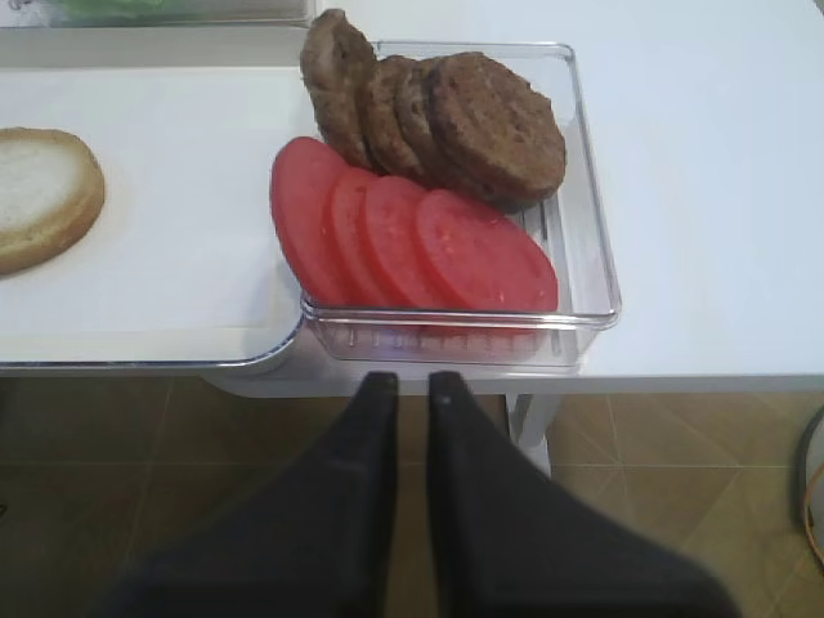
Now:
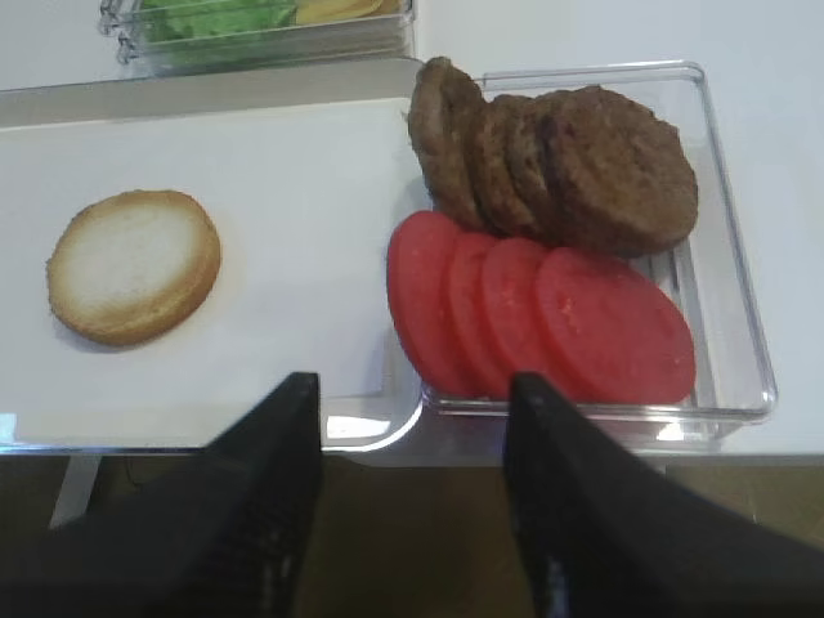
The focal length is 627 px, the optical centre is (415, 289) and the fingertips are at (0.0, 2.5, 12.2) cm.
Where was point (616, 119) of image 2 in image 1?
[495, 82]
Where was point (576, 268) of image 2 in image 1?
[454, 208]
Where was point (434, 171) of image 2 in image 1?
[324, 106]
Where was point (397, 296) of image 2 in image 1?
[281, 209]
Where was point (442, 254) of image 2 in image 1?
[328, 180]
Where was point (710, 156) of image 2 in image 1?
[576, 124]
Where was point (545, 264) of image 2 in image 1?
[425, 201]
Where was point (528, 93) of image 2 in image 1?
[418, 57]
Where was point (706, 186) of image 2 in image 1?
[572, 149]
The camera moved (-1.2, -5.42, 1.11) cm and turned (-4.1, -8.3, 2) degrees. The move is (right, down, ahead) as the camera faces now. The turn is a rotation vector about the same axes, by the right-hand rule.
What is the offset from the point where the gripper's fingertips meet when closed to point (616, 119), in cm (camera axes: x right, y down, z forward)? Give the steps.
In image 1: (495, 82)
Lens distortion: small
With the camera's turn undone = (495, 82) rotated by (4.1, 8.3, -2) degrees = (585, 19)
Disparity in y = 19 - 119 = -100 px
Pixels from centre = 19 - 289 = -270 px
Depth = (focal length · move down - pixels from centre · move ahead) / disparity = (627 · (-5.42) - (-270) · 1.11) / (-100) = (-3398.34 - (-299.7)) / (-100) = -3098.64 / (-100) = 31.0 cm
Right of the camera = (x - centre x) · depth / focal length = (616 - 415) · 31.0 / 627 = 9.9 cm
Down from the camera = (y - centre y) · depth / focal length = (119 - 289) · 31.0 / 627 = -8.4 cm
From the fingertips = (right, down, depth) - fingertips = (9.9, -8.4, 31.0) - (0.0, 2.5, 12.2) = (9.9, -10.9, 18.8) cm
If I closed now, would that point be between the fingertips? no
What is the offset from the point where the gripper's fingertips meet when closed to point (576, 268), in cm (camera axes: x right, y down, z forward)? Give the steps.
In image 1: (454, 208)
Lens distortion: small
With the camera's turn undone = (454, 208) rotated by (4.1, 8.3, -2) degrees = (544, 157)
Disparity in y = 157 - 268 = -111 px
Pixels from centre = 157 - 289 = -132 px
Depth = (focal length · move down - pixels from centre · move ahead) / disparity = (627 · (-5.42) - (-132) · 1.11) / (-111) = (-3398.34 - (-146.52)) / (-111) = -3251.82 / (-111) = 29.3 cm
Right of the camera = (x - centre x) · depth / focal length = (576 - 415) · 29.3 / 627 = 7.5 cm
Down from the camera = (y - centre y) · depth / focal length = (268 - 289) · 29.3 / 627 = -1.0 cm
From the fingertips = (right, down, depth) - fingertips = (7.5, -1.0, 29.3) - (0.0, 2.5, 12.2) = (7.5, -3.5, 17.1) cm
If I closed now, would that point be between the fingertips? no
